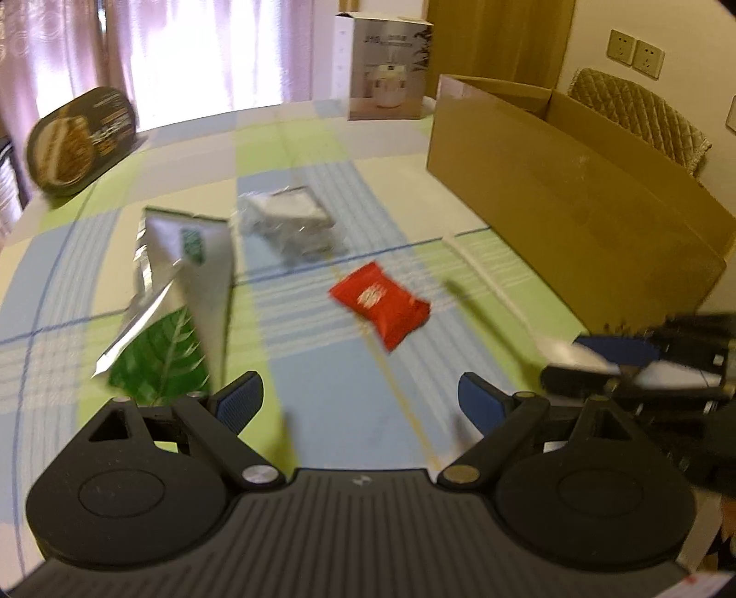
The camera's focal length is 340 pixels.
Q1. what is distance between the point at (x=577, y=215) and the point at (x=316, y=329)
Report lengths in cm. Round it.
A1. A straight line from the point at (x=577, y=215) to the point at (x=316, y=329) would be 22 centimeters long.

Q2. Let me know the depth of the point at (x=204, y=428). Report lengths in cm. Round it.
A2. Looking through the camera, the point at (x=204, y=428) is about 7 centimeters away.

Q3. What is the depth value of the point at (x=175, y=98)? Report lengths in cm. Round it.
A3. Looking through the camera, the point at (x=175, y=98) is about 104 centimeters away.

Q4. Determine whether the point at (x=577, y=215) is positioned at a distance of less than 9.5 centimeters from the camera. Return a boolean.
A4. False

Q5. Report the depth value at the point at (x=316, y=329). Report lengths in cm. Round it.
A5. Seen from the camera, the point at (x=316, y=329) lies at a depth of 24 centimeters.

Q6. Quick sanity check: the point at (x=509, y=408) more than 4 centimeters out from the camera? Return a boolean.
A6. True

